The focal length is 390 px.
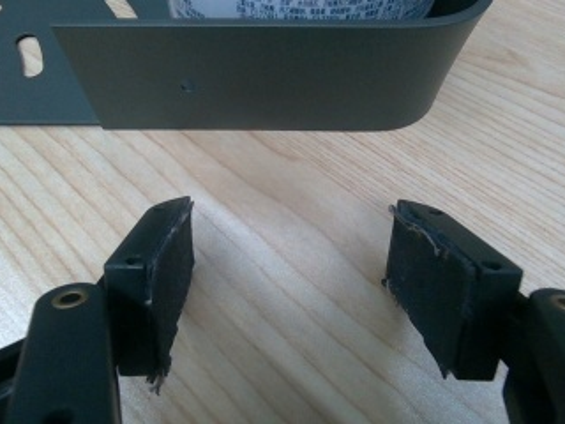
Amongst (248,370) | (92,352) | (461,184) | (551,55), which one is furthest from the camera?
(551,55)

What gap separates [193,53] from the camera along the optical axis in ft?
0.34

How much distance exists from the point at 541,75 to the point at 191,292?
0.500 feet

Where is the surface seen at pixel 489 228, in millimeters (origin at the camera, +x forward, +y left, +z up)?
(120, -62, -5)

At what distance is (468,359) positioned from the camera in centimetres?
6.6

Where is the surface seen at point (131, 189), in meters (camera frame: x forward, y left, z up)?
(0.119, 0.048, 0.007)

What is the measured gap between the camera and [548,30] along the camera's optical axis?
0.544ft

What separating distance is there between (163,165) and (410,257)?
0.08 m

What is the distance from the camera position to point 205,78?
4.35 inches

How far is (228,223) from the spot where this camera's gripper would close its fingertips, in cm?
1.7

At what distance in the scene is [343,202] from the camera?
0.12 m

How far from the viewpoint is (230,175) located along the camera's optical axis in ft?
0.40

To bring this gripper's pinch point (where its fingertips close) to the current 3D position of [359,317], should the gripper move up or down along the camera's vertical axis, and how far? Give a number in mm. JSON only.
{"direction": "down", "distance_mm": 22}

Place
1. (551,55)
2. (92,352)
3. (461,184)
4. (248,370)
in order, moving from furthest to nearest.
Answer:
(551,55) → (461,184) → (248,370) → (92,352)

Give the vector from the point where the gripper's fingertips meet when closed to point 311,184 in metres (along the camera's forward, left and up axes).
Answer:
(0.011, -0.009, 0.015)

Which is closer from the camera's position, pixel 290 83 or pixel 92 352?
pixel 92 352

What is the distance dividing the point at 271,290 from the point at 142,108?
7.1 centimetres

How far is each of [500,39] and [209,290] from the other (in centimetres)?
15.3

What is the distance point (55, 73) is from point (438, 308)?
0.15 m

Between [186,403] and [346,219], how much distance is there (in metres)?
0.07

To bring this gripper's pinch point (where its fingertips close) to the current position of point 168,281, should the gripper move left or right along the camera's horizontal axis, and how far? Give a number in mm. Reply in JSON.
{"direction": "left", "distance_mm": 22}

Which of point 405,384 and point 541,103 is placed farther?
point 541,103

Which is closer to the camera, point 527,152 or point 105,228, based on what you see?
point 105,228

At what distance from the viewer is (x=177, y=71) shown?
0.354 feet

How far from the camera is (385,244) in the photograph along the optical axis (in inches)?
4.55

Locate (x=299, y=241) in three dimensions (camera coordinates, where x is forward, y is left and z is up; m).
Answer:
(0.114, -0.005, -0.009)

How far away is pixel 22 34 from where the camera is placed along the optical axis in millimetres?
147
